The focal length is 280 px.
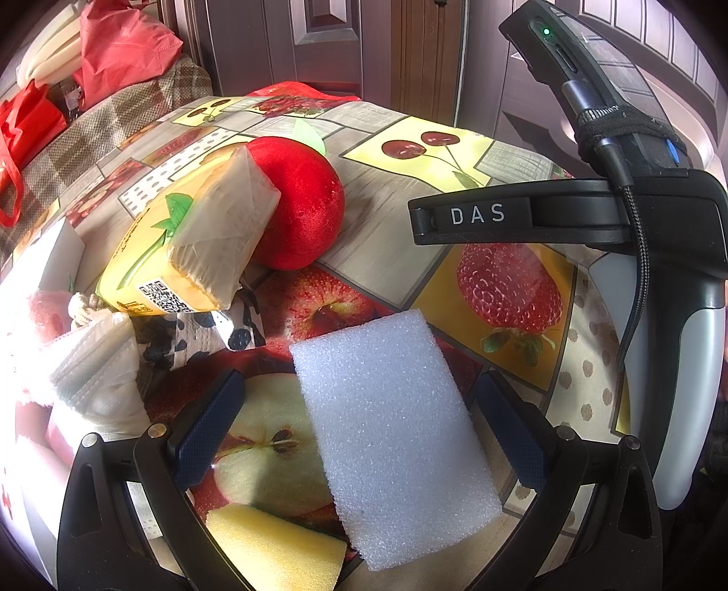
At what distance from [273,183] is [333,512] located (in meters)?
0.130

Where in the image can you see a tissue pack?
(190, 246)

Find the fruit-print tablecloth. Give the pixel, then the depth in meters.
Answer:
[514, 150], 0.222 meters

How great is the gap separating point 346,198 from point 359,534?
0.606 feet

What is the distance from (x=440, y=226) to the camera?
0.105 m

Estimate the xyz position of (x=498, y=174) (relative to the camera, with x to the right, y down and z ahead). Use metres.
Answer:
(0.116, -0.103, 0.199)

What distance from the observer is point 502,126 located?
412 millimetres

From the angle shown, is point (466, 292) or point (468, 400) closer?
point (468, 400)

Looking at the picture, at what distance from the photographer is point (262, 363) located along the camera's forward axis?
0.381 ft

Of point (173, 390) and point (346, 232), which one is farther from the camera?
point (346, 232)

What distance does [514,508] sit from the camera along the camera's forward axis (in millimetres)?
76

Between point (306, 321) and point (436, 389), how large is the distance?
0.220ft

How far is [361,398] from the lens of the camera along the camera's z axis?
0.088m

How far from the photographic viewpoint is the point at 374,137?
240 millimetres

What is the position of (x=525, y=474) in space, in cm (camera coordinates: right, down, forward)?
(5.0, 5.4, 6.2)

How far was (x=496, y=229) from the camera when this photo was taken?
88 mm

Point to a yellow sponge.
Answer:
[277,546]

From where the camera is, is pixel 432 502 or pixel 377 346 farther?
pixel 377 346

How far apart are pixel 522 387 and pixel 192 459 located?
133 mm

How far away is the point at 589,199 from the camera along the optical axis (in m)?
0.054

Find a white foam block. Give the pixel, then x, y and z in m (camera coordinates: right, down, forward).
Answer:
(391, 436), at (0.010, 0.044, 0.081)
